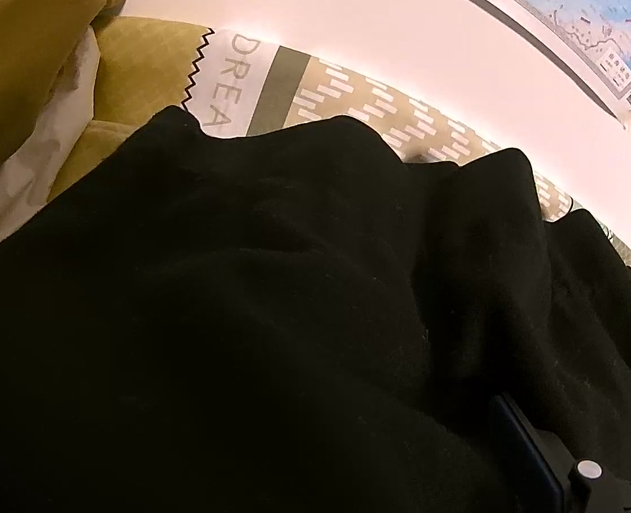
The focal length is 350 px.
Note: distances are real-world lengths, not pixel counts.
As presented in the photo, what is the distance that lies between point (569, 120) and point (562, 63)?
5.7 centimetres

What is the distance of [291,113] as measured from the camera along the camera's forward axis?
224mm

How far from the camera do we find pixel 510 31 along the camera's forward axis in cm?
18.3

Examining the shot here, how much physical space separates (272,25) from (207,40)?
44mm

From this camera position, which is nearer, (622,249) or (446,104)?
(446,104)

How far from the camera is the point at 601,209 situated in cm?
29.6

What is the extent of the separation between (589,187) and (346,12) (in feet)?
0.941

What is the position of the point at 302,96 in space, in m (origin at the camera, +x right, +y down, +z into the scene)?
(-0.011, -0.108, 0.220)

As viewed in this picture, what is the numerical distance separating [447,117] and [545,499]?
0.252m

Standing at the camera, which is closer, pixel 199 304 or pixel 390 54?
pixel 199 304

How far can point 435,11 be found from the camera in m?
0.183

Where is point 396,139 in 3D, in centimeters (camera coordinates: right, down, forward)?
(5.7, -8.7, 24.3)

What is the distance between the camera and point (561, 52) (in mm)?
182

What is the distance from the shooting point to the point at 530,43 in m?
0.186

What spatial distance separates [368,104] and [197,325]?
0.198 m

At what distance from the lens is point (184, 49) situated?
0.632 ft

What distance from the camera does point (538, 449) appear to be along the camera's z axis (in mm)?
71

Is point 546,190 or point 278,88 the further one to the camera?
point 546,190

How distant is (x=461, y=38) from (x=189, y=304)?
23.7 cm

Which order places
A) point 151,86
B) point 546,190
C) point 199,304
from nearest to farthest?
point 199,304
point 151,86
point 546,190

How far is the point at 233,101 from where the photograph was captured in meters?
0.215

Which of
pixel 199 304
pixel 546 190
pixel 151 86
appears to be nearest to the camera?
pixel 199 304

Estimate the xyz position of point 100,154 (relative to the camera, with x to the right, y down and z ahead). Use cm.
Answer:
(-12.0, -6.0, 16.2)
